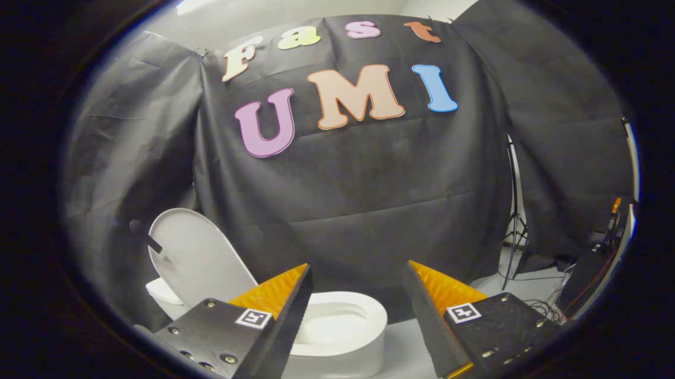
Point to the toilet, then give the depth in cm. (Use absent if it's out of view.) (340, 327), 51.9 cm
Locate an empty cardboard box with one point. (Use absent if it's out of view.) absent
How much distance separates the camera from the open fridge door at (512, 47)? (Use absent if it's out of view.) absent
How far into the scene is point (358, 195), counting from the camera? 80.1 cm
How far into the scene is point (447, 240), counting from the camera? 77.1 cm
